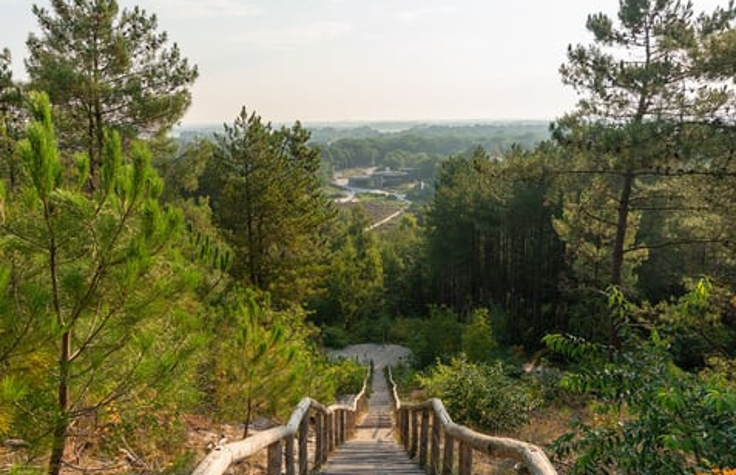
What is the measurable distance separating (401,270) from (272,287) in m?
27.6

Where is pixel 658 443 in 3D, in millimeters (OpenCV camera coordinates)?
(2149, 1517, 3825)

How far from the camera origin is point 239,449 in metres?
2.65

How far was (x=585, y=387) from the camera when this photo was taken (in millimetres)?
4364

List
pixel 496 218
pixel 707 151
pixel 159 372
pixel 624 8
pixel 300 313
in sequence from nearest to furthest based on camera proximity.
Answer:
pixel 159 372 → pixel 707 151 → pixel 624 8 → pixel 300 313 → pixel 496 218

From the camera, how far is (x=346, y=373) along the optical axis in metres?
19.6

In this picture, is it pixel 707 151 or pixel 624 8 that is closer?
pixel 707 151

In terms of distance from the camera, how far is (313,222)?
1625 cm

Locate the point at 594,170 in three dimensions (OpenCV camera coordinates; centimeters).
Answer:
(509, -152, 1140)

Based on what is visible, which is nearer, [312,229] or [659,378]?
[659,378]

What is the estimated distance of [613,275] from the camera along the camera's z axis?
12404 millimetres

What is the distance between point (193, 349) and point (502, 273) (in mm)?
30841

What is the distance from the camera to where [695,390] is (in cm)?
398

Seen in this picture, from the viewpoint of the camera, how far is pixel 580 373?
14.9 feet

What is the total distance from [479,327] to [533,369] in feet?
12.9

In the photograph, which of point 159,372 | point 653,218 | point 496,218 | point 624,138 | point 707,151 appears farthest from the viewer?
point 496,218

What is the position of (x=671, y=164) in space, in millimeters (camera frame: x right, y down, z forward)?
(6158, -1494, 10275)

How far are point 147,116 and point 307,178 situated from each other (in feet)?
18.9

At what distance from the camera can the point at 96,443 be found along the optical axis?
5.40 m

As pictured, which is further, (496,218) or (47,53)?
(496,218)

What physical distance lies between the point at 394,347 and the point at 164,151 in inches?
914

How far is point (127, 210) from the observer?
322 cm

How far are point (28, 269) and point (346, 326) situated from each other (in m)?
34.1
